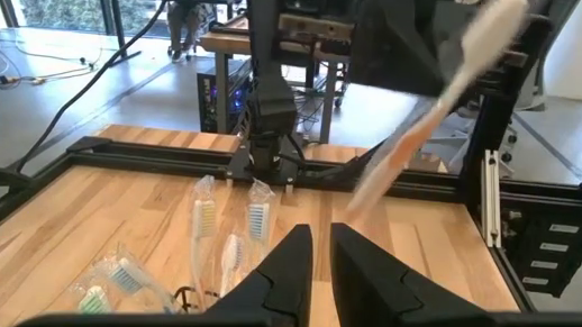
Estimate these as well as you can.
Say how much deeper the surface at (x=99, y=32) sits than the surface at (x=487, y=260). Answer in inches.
158.5
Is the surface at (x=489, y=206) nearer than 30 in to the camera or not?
yes
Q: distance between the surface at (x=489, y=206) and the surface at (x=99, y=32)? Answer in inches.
200.5
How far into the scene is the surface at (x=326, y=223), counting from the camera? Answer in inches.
22.4
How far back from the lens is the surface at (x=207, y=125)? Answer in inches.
98.1
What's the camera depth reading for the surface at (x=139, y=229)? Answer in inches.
21.0
